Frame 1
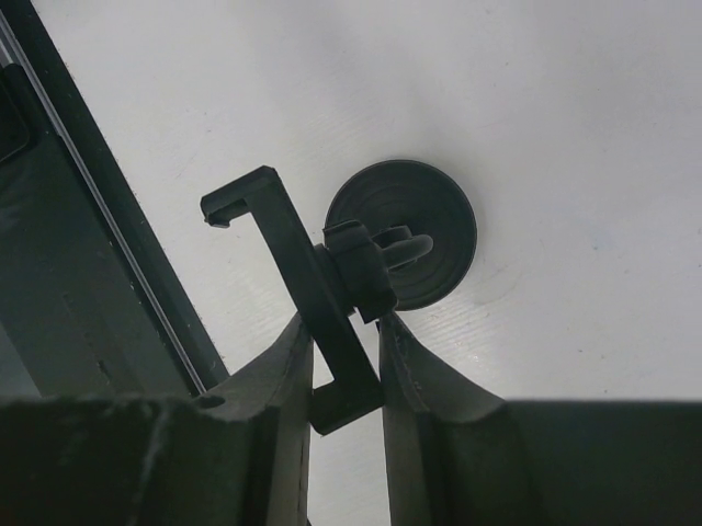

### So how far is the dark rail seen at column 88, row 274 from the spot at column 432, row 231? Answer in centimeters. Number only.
28.3

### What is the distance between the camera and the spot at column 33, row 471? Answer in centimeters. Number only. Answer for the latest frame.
3.1

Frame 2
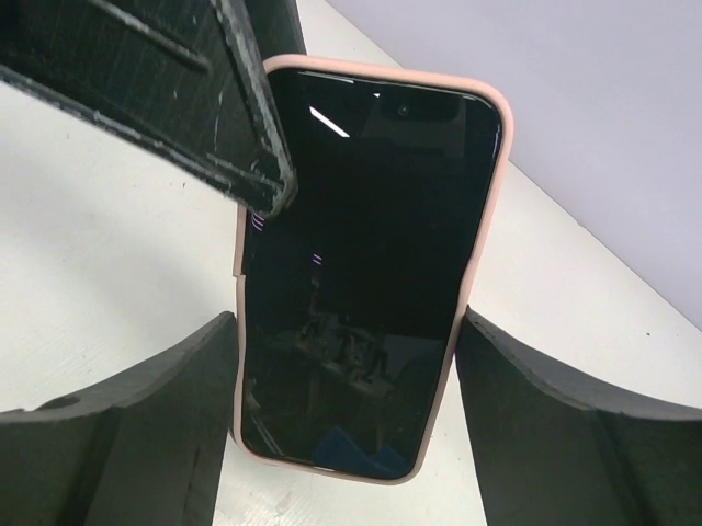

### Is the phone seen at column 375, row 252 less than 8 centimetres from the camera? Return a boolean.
False

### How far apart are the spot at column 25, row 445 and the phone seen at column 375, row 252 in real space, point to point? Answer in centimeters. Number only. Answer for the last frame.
9.6

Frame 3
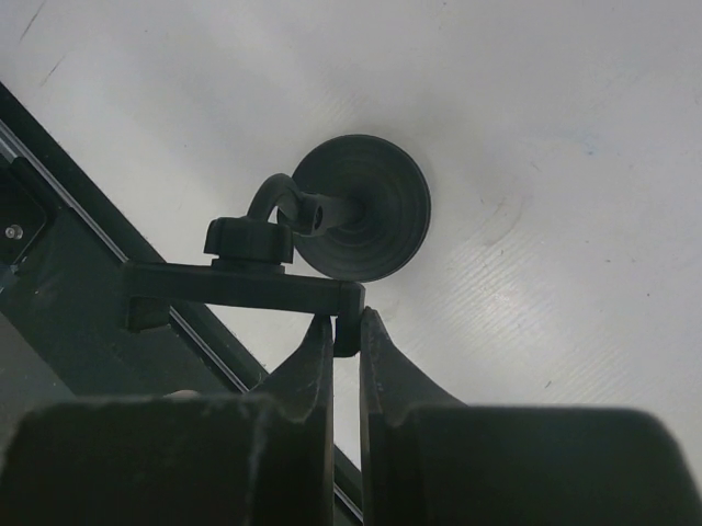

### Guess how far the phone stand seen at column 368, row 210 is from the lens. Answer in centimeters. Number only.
31.2

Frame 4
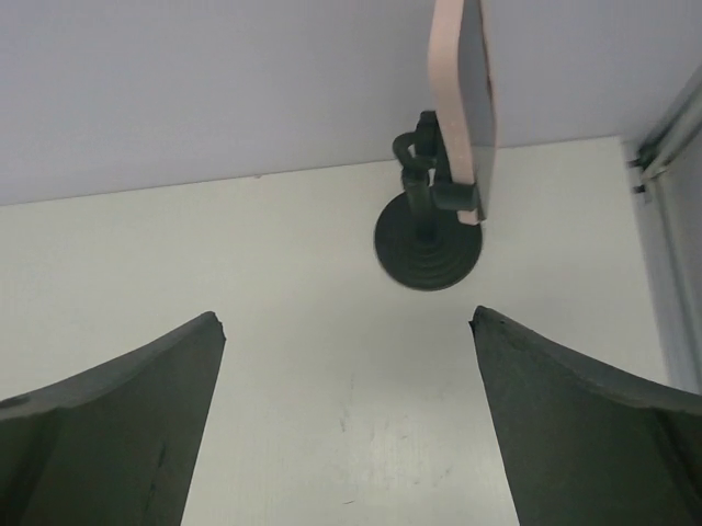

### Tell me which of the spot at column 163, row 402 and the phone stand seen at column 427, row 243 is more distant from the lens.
phone stand seen at column 427, row 243

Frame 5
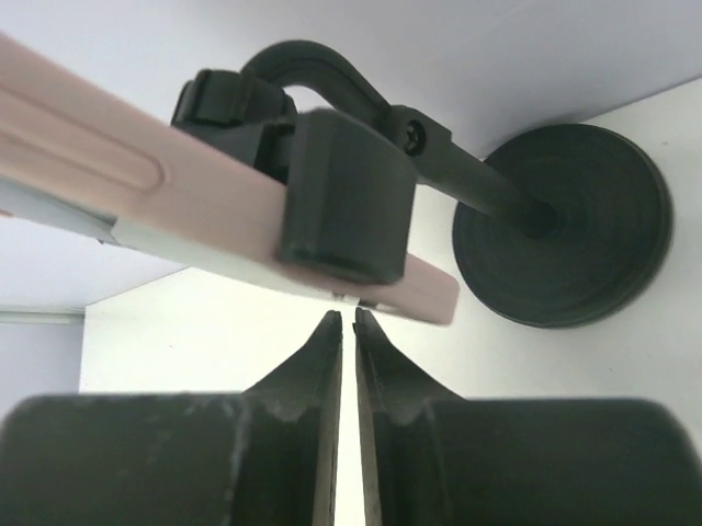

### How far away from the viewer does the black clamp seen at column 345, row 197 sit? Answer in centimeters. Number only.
6.8

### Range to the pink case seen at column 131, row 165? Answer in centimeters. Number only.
5.2

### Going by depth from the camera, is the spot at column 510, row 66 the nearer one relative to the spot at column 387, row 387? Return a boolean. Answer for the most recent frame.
False

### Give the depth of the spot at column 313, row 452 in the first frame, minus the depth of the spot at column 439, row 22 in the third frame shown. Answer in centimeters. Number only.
5.1

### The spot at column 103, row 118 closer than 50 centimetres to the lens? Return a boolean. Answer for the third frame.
True

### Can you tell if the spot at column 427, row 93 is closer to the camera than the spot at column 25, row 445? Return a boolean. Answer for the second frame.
False

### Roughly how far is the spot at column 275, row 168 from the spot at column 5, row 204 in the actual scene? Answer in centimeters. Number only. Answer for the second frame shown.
43.4

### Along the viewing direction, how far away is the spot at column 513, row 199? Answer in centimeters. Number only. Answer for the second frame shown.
64.4

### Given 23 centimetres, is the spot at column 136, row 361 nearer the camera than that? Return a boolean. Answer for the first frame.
False

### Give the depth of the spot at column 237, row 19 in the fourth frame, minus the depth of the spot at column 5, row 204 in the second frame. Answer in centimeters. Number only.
-9.7

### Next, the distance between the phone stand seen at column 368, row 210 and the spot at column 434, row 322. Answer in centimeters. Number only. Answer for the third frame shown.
10.2

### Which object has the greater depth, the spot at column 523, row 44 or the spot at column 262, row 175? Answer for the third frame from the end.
spot at column 262, row 175

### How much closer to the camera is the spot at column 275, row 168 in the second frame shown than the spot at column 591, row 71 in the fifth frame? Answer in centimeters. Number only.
8.6

